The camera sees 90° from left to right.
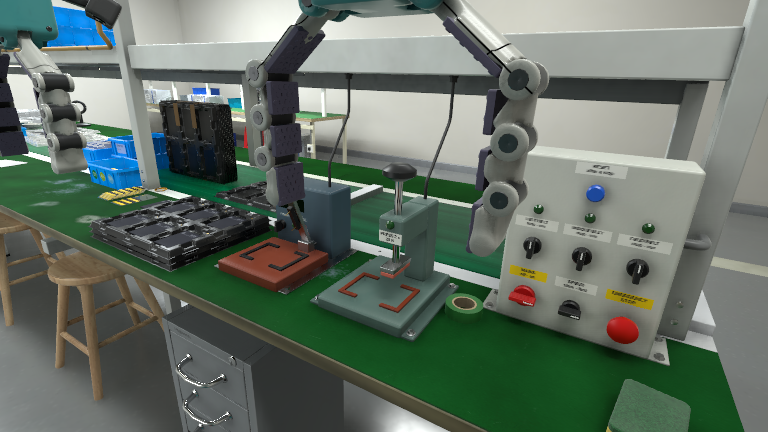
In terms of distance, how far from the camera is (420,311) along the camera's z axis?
2.068ft

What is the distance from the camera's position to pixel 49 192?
122.7 centimetres

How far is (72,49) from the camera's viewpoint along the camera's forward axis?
1285 mm

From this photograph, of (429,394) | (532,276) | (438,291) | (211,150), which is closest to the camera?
(429,394)

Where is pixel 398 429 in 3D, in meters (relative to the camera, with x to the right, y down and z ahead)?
(0.049, 0.724, 1.309)

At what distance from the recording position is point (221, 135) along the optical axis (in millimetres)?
1314

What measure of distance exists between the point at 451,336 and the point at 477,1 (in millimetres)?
4714

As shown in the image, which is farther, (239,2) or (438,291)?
(239,2)

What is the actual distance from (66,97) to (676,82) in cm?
108.8

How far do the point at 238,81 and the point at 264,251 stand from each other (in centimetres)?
104.0

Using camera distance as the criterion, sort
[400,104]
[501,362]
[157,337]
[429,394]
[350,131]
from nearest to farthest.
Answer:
[429,394]
[501,362]
[157,337]
[400,104]
[350,131]

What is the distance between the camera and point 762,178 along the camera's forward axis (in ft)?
11.680

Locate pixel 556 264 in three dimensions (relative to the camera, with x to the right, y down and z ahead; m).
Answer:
(0.258, 0.073, 0.577)

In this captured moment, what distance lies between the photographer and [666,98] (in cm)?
88.2

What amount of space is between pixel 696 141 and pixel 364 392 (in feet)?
13.391

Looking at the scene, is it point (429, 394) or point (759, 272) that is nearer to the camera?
point (429, 394)

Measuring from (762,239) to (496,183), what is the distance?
415.9 cm

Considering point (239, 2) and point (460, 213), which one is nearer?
point (460, 213)

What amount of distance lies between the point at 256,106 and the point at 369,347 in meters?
0.428

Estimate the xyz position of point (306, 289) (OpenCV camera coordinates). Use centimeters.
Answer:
(-14.2, 13.5, 70.9)

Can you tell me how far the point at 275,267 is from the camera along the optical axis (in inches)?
28.82

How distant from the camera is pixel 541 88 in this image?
15.4 cm

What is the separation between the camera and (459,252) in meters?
0.881
